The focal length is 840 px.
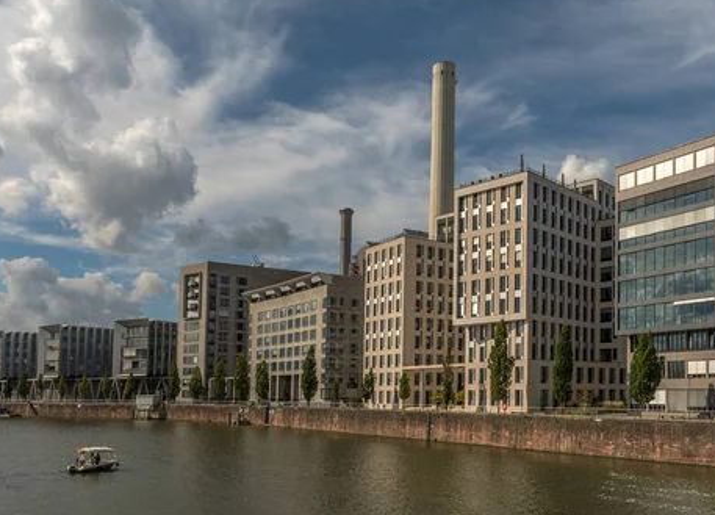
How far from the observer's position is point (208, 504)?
235ft

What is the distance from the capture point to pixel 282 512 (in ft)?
220

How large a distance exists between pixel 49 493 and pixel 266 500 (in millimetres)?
22279

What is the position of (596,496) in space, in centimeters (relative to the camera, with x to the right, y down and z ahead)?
(2078, 2083, 7271)

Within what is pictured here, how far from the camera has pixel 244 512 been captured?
67388mm

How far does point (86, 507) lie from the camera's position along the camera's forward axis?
235 ft

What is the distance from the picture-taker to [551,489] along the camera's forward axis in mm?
77541

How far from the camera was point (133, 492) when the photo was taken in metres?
80.4

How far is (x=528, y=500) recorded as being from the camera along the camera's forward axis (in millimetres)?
71442

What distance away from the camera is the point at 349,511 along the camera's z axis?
67.7 m

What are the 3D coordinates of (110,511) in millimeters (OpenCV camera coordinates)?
(-20252, 20847, 69822)

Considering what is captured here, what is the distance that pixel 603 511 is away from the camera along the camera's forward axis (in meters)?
66.1

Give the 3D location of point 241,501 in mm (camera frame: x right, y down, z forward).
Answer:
(-9930, 21039, 72857)
